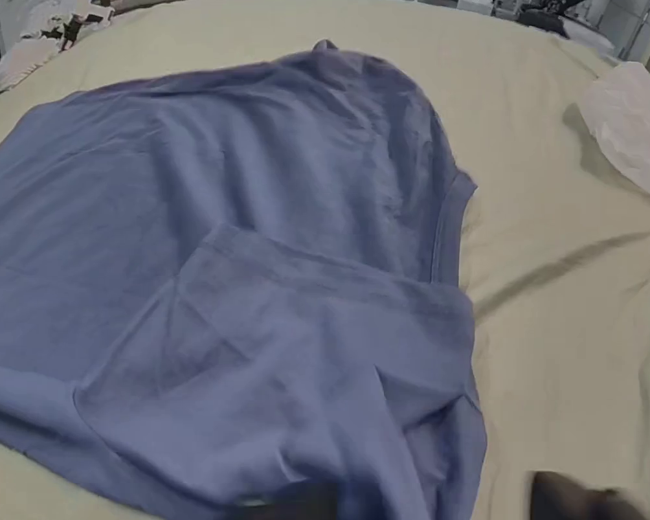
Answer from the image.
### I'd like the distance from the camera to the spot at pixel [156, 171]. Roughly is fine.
13 in.

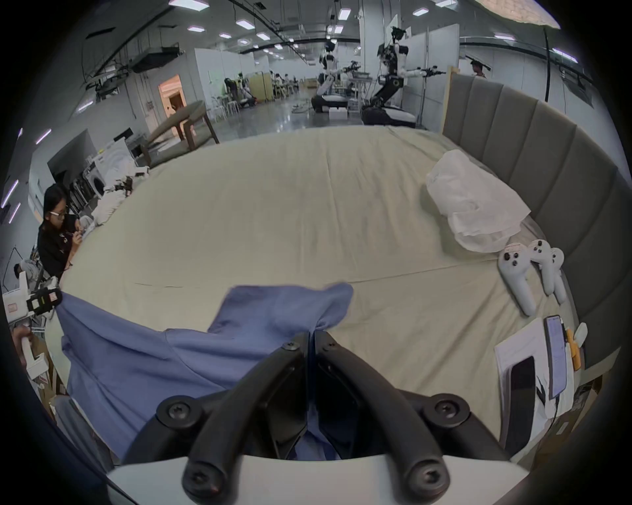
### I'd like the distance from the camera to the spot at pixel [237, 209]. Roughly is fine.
14 in.

